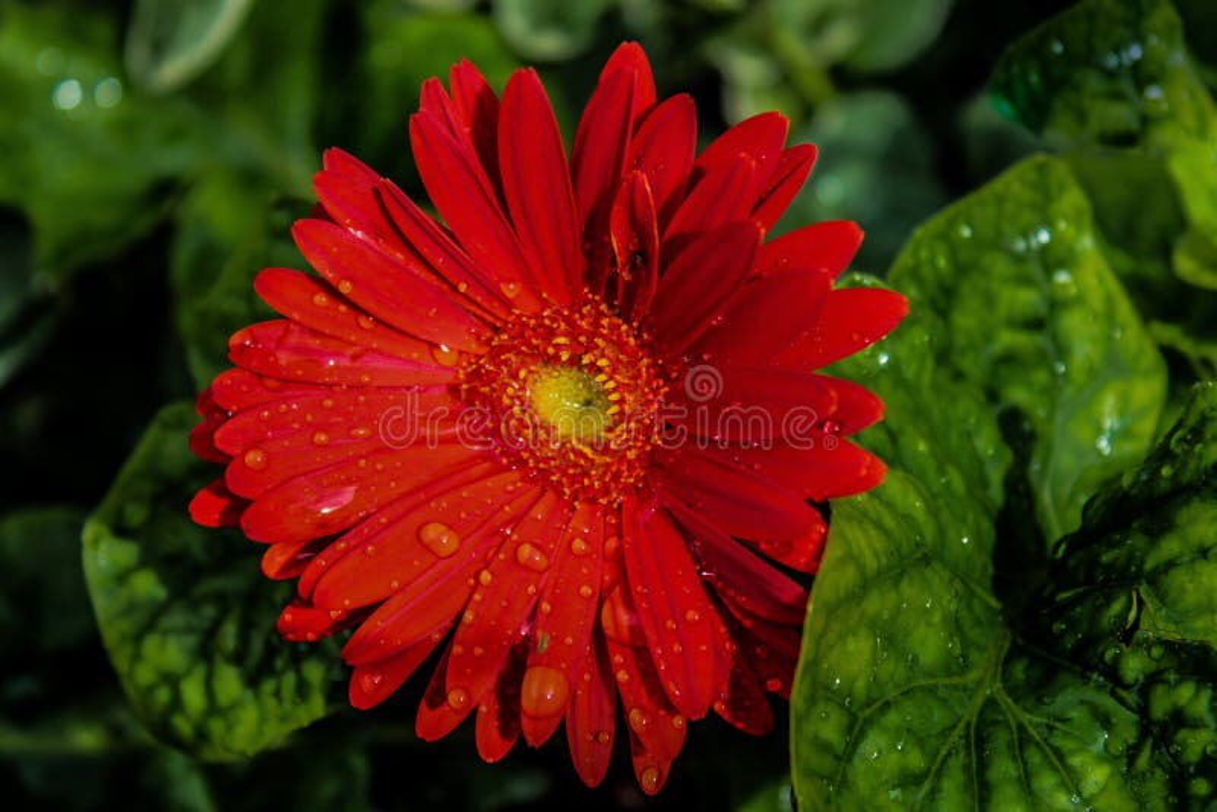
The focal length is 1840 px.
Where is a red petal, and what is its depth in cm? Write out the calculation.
Position in the image: (347, 490)
Edges: (244, 526), (484, 453)
Size in the image = √((484 - 244)² + (526 - 453)²) = 251 px
Actual size ≈ 2.9 cm
Depth = focal length × actual size / size in the image = 1840 × 2.9 / 251 = 21.3 cm
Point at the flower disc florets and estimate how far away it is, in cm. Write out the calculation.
Position in the image: (569, 400)
Edges: (498, 332), (645, 472)
Size in the image = √((645 - 498)² + (472 - 332)²) = 203 px
Actual size ≈ 2.7 cm
Depth = focal length × actual size / size in the image = 1840 × 2.7 / 203 = 24.5 cm
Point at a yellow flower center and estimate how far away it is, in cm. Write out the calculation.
Position in the image: (571, 403)
Edges: (533, 373), (603, 431)
Size in the image = √((603 - 533)² + (431 - 373)²) = 91 px
Actual size ≈ 1.2 cm
Depth = focal length × actual size / size in the image = 1840 × 1.2 / 91 = 24.3 cm
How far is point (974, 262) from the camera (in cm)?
23.2
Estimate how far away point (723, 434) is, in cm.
21.4
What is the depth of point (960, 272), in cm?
23.2
